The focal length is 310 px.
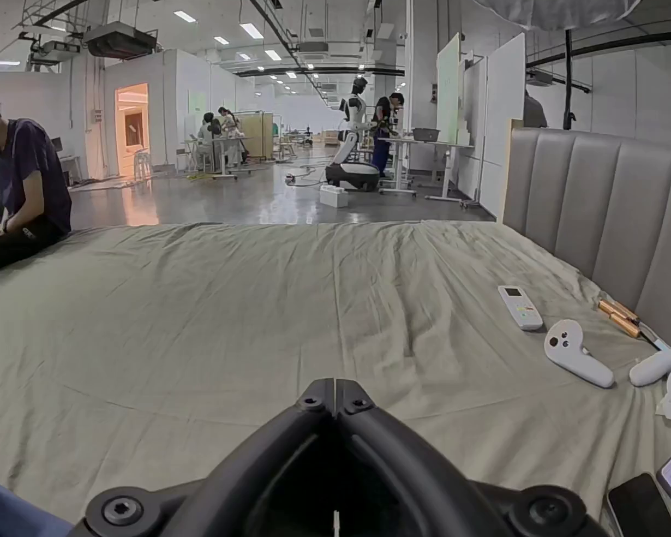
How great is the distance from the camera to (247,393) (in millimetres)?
352

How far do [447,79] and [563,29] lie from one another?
333.5cm

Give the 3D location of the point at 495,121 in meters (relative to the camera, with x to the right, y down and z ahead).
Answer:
(1.616, -1.458, 2.613)

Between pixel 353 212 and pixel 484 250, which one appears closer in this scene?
pixel 484 250

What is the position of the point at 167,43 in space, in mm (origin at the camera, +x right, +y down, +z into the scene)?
(-4095, -5348, 5409)

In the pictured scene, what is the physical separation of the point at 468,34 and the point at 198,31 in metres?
6.270

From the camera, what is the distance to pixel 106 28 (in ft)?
12.486

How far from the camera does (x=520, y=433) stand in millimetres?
280

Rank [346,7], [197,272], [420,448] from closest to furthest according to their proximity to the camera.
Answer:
[420,448]
[197,272]
[346,7]

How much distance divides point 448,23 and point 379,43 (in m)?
1.964

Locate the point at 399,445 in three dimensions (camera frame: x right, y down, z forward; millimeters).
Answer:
(16, 45, 69)

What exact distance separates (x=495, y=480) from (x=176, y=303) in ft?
1.838

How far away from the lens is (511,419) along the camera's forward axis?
301 mm

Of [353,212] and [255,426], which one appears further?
[353,212]

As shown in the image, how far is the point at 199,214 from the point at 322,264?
301.8 cm

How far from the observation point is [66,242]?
842 mm

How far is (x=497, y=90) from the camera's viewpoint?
2471mm

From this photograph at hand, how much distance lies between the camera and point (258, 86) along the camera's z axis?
21.265ft

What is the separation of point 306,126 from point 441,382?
7201 millimetres

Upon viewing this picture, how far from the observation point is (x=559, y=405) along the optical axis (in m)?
0.305

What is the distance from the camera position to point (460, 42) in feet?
9.479

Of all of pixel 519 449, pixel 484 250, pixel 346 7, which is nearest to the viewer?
pixel 519 449
